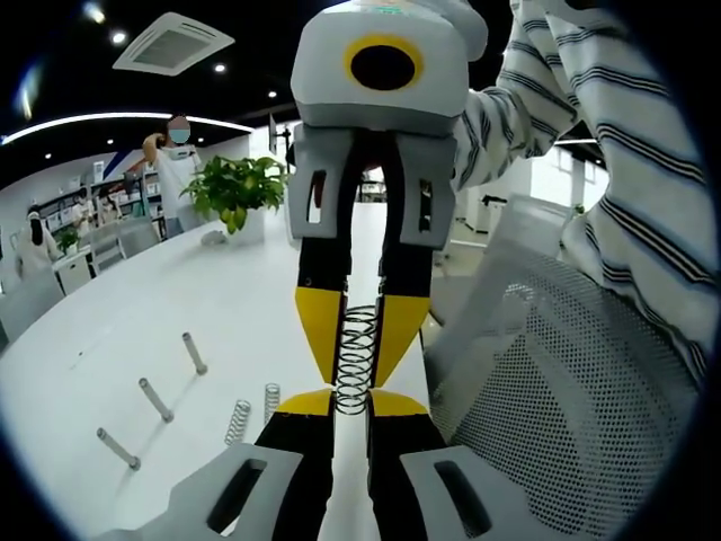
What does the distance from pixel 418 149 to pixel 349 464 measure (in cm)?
22.9

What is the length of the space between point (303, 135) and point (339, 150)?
0.021m

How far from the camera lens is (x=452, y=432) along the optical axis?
19.8 cm

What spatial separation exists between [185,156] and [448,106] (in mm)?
1656

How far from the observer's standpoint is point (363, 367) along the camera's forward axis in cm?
10.4

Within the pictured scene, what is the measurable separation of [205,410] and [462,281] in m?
1.203

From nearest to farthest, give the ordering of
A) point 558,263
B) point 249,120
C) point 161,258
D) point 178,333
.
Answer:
point 558,263 < point 178,333 < point 161,258 < point 249,120

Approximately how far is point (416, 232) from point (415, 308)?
0.033m

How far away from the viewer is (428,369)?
0.281m

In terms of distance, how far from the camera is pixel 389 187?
0.108 metres

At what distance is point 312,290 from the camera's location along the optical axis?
3.96 inches

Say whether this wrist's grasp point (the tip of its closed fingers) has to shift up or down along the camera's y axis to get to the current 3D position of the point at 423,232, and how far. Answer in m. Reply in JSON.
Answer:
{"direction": "up", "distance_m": 0.080}

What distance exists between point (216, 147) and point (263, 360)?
22.564ft

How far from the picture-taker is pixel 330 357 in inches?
4.01

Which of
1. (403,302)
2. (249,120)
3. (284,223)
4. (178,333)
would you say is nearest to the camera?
(403,302)

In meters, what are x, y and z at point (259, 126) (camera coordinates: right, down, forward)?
(-2.390, -3.889, 4.761)

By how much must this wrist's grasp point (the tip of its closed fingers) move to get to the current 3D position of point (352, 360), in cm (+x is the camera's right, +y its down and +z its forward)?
(-0.5, -2.3, -1.2)

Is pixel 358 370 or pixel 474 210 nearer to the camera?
pixel 358 370

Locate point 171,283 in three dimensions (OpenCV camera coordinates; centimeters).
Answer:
(-47.8, 0.7, 49.1)

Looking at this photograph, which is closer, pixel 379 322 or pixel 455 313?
pixel 379 322

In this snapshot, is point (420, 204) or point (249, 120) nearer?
point (420, 204)

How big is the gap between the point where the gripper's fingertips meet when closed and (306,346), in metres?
0.203

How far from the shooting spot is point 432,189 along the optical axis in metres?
0.102

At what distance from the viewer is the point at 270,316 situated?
0.372 meters

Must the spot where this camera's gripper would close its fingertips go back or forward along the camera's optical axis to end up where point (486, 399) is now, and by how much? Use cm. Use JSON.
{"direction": "forward", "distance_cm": 7.2}

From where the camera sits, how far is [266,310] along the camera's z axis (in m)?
0.385

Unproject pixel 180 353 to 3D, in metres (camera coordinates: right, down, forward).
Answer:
(-0.254, 0.106, 0.269)
